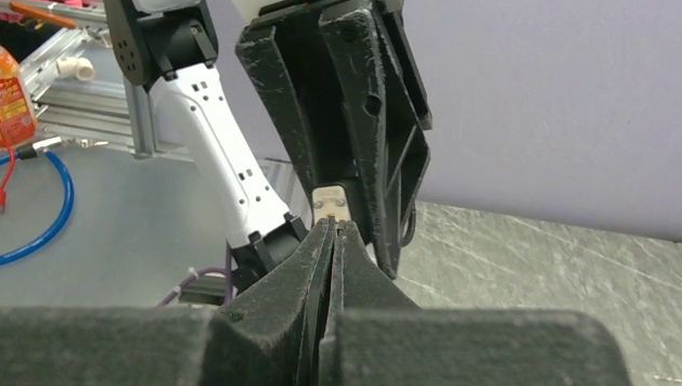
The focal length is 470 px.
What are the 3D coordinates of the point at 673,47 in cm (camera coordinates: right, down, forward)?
(47.7, -20.9, 64.6)

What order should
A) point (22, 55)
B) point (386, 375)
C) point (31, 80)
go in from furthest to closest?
point (22, 55)
point (31, 80)
point (386, 375)

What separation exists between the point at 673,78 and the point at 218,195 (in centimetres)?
67.4

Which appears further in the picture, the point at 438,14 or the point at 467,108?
the point at 467,108

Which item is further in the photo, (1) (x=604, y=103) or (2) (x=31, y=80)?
(2) (x=31, y=80)

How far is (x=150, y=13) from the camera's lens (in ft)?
1.503

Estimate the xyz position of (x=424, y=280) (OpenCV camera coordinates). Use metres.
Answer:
(0.123, 0.128, 0.694)

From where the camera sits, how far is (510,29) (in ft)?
2.112

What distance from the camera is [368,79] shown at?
0.203 metres

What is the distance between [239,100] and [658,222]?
80.5 cm

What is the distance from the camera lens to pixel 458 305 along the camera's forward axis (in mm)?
670

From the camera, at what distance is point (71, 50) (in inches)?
38.97

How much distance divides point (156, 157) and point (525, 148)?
61.6 cm

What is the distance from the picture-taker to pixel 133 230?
0.673m

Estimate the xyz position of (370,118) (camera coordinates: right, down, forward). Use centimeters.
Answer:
(1.3, -3.3, 20.8)

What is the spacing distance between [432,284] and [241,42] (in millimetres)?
551

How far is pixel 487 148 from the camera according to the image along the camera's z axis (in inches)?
30.64

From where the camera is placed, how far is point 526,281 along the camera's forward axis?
0.723m

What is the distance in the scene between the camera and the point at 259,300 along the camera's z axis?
0.084 metres

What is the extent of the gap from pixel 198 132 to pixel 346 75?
32.3 cm

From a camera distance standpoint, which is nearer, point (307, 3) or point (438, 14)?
point (307, 3)

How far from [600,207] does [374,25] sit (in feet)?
2.669

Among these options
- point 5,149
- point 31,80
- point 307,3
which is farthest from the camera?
point 31,80
